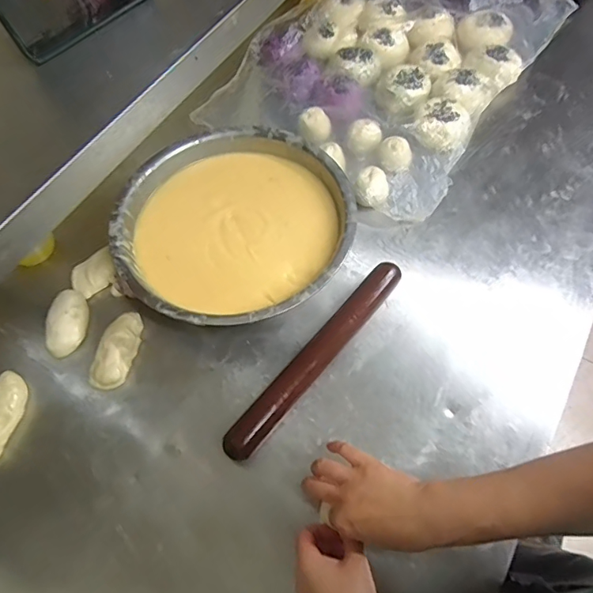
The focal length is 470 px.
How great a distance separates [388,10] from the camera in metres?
0.922

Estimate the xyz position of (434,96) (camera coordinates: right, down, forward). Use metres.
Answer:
(0.236, -0.341, 0.798)

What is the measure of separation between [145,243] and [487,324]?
48.0cm

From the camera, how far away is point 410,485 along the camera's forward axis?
43.7cm

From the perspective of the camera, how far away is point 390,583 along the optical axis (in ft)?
1.729

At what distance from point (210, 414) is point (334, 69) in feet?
2.109

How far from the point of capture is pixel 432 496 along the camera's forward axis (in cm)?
42.3

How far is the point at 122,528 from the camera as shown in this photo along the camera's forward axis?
0.531 m

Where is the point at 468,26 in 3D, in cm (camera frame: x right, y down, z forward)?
(33.1, -51.9, 89.9)

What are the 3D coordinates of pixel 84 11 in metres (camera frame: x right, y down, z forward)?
(-0.220, -0.295, 0.484)

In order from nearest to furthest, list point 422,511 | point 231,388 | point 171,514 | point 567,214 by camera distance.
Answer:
1. point 422,511
2. point 171,514
3. point 231,388
4. point 567,214

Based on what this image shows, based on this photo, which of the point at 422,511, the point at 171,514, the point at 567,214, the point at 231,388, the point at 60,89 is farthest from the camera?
the point at 567,214

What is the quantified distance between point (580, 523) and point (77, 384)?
22.74 inches

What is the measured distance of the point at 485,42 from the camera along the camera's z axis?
86.1cm

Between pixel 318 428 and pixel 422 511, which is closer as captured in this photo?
pixel 422 511

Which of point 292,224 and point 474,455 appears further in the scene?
point 292,224

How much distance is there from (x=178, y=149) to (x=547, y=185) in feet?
1.868

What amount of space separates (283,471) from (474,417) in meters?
0.241

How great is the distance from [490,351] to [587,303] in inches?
6.35

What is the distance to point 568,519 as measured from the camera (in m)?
0.371

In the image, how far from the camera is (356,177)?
27.79 inches

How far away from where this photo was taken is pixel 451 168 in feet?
2.445
